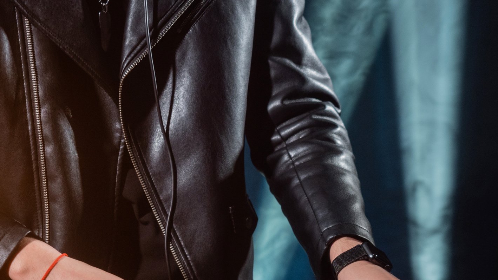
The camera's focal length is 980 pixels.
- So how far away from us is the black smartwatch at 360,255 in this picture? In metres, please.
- Approx. 1.035 metres
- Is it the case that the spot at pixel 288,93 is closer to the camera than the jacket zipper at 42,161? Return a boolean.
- False
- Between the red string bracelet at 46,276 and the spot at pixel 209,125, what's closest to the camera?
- The red string bracelet at 46,276
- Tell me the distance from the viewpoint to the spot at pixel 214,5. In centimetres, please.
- Approx. 109.2 centimetres
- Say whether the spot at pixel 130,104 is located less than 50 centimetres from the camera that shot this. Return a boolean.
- False
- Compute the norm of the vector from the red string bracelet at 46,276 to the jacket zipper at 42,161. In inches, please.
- Approx. 5.5 inches
